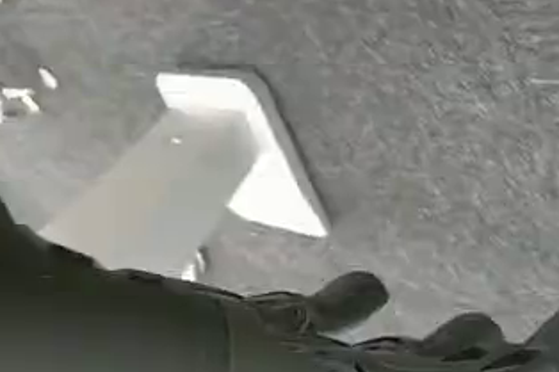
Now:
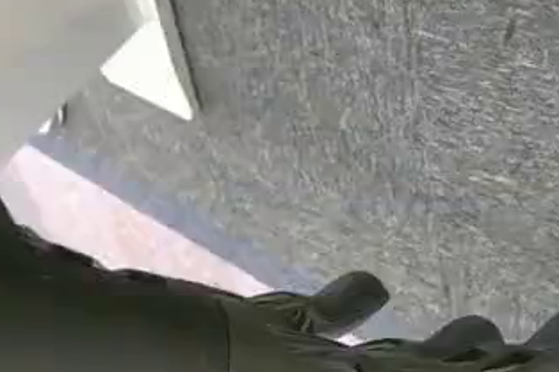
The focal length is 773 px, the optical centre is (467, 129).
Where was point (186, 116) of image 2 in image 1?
[319, 234]
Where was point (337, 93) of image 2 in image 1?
[463, 169]
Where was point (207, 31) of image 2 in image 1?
[323, 142]
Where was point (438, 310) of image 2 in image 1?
out of view
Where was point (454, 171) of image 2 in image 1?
out of view
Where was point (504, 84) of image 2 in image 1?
out of view
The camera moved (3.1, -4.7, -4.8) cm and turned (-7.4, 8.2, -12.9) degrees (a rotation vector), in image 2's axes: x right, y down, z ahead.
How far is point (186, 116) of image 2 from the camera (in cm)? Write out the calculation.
Same point in image 1: (319, 234)
Lens distortion: small
Corrected for the turn = (319, 234) rotated by (7.4, -8.2, 12.9) degrees = (193, 87)
Shift in y = 87 - 116 = -29 px
Pixels from centre = 87 - 129 = -42 px
Depth = (focal length * move down - pixels from centre * move ahead) / shift = (773 * (-4.7) - (-42) * (-4.8)) / (-29) = (-3633.1 - 201.6) / (-29) = -3834.7 / (-29) = 132.2 cm
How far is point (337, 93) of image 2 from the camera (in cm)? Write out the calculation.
Same point in image 1: (463, 169)
Lens distortion: small
Corrected for the turn = (463, 169) rotated by (7.4, -8.2, 12.9) degrees = (355, 55)
Shift in y = 55 - 93 = -38 px
Pixels from centre = 55 - 129 = -74 px
Depth = (focal length * move down - pixels from centre * move ahead) / shift = (773 * (-4.7) - (-74) * (-4.8)) / (-38) = (-3633.1 - 355.2) / (-38) = -3988.3 / (-38) = 105.0 cm
